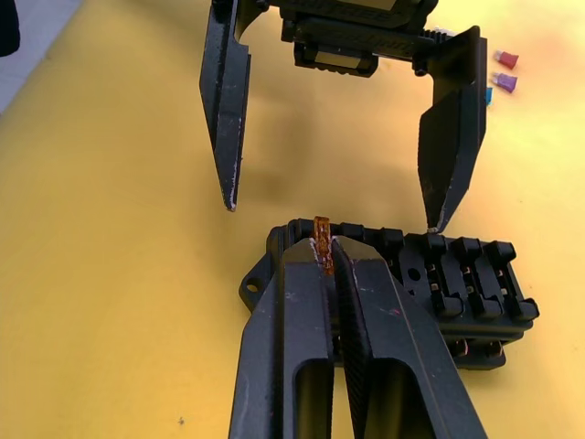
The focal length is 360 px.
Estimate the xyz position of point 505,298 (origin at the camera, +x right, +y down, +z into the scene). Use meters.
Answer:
(0.077, 0.029, 0.129)

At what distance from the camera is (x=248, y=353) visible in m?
0.061

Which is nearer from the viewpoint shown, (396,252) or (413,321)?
(413,321)

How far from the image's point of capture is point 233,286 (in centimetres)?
13.5

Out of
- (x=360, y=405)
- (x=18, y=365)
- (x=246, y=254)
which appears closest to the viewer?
(x=360, y=405)

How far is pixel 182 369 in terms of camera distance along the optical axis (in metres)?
0.116

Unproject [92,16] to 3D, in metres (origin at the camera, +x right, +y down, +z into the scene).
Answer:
(-0.112, -0.114, 0.199)

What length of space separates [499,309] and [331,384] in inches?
3.45

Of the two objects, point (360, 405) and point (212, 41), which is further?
point (212, 41)

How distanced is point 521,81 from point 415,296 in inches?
9.94

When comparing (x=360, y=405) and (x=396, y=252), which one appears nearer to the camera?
(x=360, y=405)

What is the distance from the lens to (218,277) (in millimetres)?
136

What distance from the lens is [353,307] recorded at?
0.222ft

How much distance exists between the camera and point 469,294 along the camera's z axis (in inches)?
4.96

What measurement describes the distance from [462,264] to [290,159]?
9.1 centimetres

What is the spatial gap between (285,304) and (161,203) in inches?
3.89

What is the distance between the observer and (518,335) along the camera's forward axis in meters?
0.128

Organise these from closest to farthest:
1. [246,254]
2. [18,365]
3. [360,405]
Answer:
1. [360,405]
2. [18,365]
3. [246,254]

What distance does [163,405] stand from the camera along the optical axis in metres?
0.109

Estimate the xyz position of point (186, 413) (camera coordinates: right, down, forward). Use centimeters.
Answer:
(-3.2, 5.9, 10.9)

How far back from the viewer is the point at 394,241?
12.6 cm

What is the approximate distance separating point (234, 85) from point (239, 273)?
68mm

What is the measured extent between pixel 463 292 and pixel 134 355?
0.369ft
